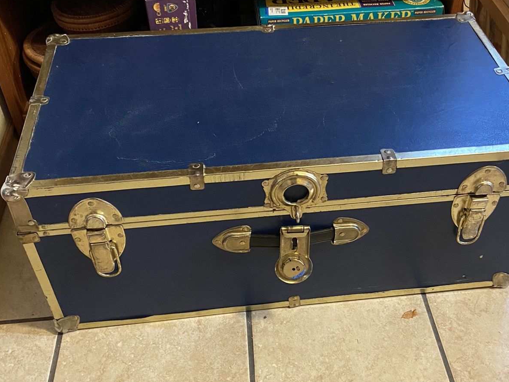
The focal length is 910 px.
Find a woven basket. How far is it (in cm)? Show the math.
Location: (95, 8)
Edges: (51, 12), (136, 4)
Apparent size = √((136 - 51)² + (12 - 4)²) = 85 px
Actual size ≈ 18.0 cm
Depth = focal length × actual size / apparent size = 910 × 18.0 / 85 = 192.7 cm
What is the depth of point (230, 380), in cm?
159.3
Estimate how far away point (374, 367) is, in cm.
161.2
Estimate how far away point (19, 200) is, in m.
1.46
